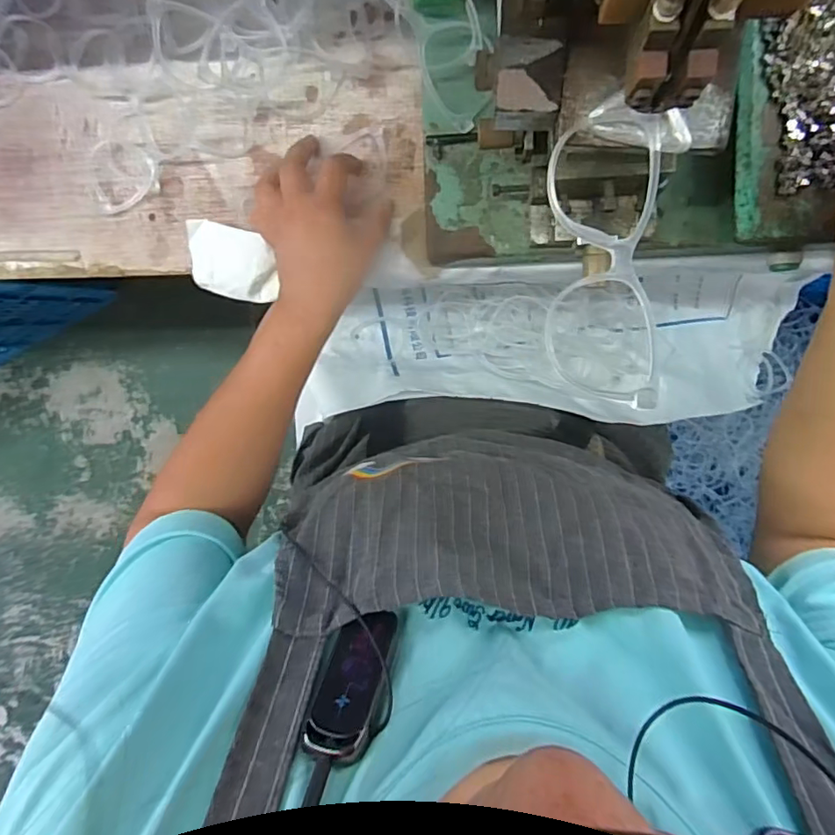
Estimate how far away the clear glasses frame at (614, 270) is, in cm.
26.0
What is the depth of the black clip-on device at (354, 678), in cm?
23.0
